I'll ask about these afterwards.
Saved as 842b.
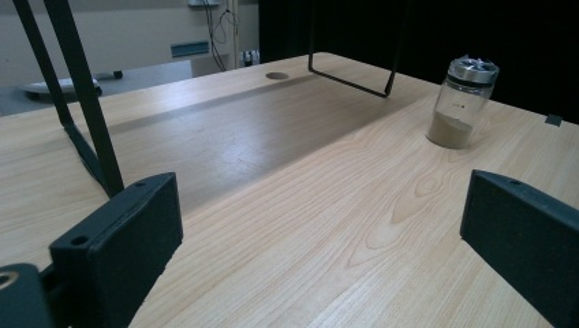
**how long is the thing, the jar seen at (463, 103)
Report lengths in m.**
Around 0.13 metres

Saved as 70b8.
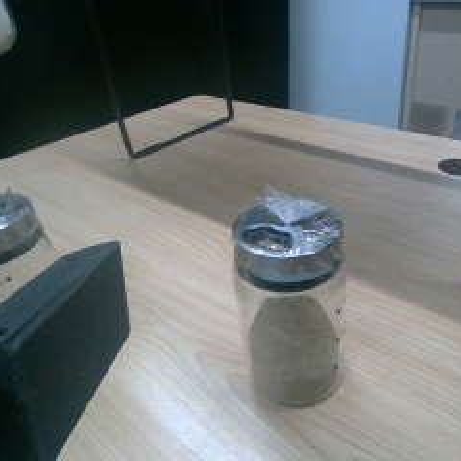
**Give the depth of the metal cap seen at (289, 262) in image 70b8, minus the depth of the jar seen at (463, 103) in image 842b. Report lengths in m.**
-0.19 metres

